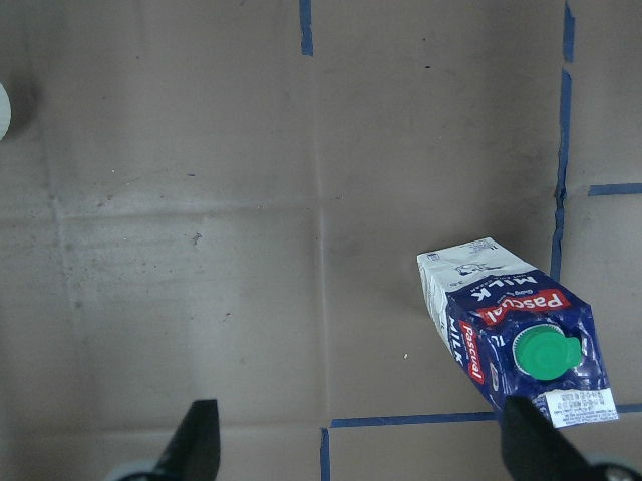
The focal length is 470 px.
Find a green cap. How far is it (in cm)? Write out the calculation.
Location: (543, 351)
Edge pixels: (517, 336), (572, 367)
Span in pixels = sqrt((572 - 517)^2 + (367 - 336)^2) = 63 px
Actual span ≈ 3.6 cm
Distance from the camera = focal length * actual span / span in pixels = 470 * 3.6 / 63 = 26.9 cm
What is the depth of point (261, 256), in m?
0.461
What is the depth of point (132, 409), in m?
0.493
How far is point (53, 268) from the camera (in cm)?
46.0
